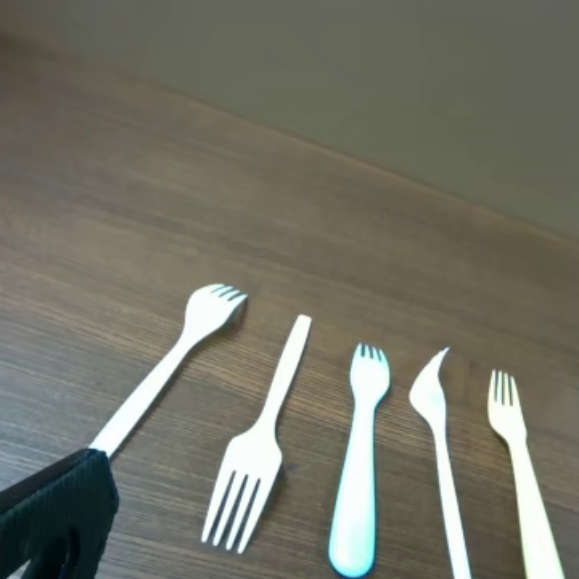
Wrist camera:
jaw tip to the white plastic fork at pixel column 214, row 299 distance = 26.0 centimetres
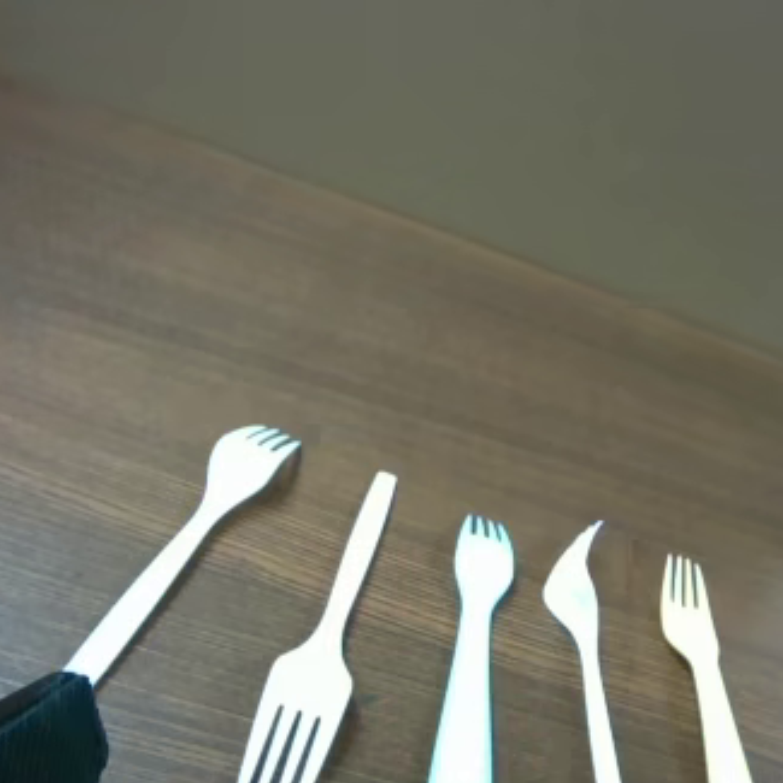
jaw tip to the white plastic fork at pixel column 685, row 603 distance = 28.4 centimetres
